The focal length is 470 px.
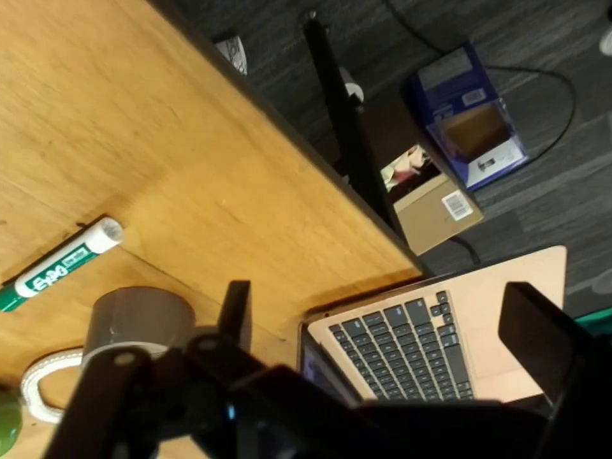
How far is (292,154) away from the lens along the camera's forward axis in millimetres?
273

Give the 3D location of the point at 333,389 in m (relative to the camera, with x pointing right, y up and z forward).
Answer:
(0.024, -0.140, 0.409)

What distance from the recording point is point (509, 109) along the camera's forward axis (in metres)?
1.347

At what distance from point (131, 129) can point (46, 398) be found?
1.112ft

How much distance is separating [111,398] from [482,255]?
6.098ft

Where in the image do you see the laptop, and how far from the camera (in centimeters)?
[415,351], 43.9 centimeters

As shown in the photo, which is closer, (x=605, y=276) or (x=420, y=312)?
(x=420, y=312)

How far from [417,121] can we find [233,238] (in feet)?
3.309

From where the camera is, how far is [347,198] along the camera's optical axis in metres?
0.305

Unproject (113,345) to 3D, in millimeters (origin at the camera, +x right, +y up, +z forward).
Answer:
(-131, -79, 313)

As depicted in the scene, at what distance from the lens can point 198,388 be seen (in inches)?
4.27

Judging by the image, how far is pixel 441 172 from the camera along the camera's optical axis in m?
1.253

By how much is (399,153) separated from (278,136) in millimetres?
974

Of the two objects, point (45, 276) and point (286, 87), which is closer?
point (45, 276)

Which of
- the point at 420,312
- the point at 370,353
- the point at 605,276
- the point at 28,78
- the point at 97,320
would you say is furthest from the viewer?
the point at 605,276

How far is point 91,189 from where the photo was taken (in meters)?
0.274

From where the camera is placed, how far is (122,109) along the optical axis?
0.238 metres

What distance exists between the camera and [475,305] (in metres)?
0.394
